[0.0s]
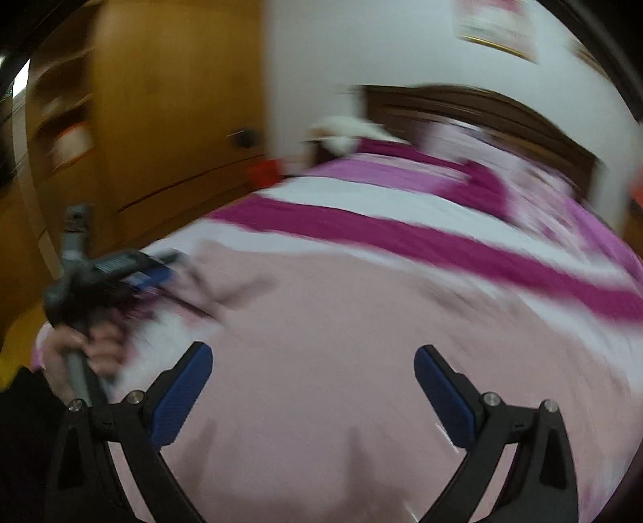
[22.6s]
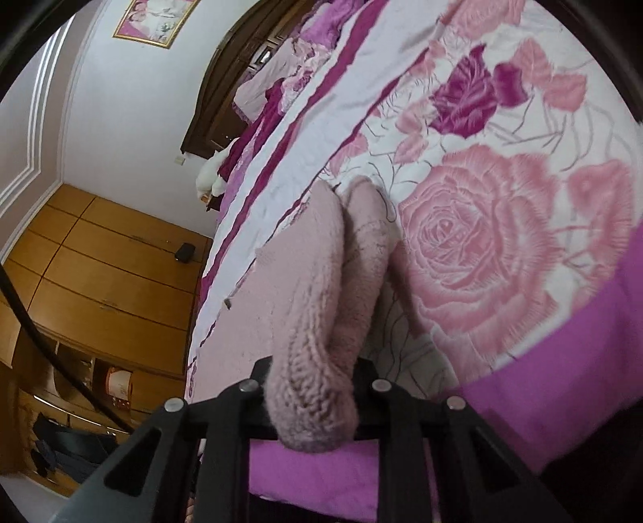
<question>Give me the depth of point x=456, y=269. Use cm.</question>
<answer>10.5</answer>
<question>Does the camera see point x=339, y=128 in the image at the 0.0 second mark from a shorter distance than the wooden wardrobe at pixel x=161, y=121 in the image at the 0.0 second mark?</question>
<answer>No.</answer>
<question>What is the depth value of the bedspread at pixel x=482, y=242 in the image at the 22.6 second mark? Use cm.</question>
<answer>9.5</answer>
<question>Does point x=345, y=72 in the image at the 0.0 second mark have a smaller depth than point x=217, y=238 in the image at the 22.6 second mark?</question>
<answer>No.</answer>
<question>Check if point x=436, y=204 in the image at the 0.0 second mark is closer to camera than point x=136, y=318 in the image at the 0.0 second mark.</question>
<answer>No.</answer>
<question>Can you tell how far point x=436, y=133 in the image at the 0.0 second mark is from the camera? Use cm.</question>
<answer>128.5</answer>
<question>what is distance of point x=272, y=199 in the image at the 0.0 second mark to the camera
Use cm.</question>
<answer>65.5</answer>
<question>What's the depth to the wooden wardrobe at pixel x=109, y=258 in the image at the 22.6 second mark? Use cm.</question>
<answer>170.7</answer>
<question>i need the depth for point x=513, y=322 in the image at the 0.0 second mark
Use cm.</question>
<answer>25.1</answer>
